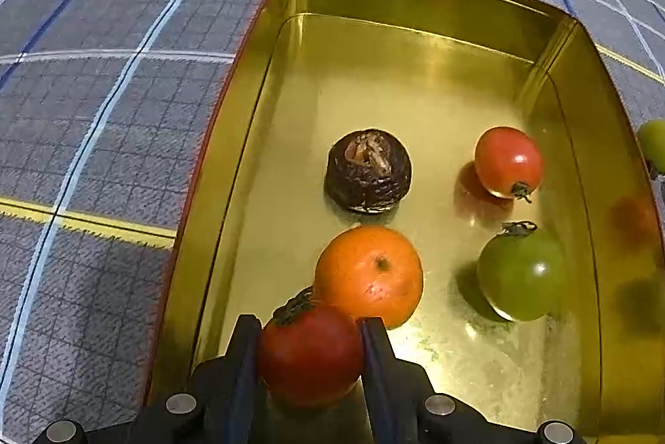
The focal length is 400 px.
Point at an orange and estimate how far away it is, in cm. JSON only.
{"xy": [369, 274], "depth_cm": 12.5}
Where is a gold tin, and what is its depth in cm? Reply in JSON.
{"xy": [626, 185], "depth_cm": 14.0}
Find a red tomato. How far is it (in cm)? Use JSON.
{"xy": [309, 352], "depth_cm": 9.9}
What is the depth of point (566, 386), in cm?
13.7
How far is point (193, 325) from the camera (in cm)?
13.0
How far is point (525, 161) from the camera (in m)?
0.152
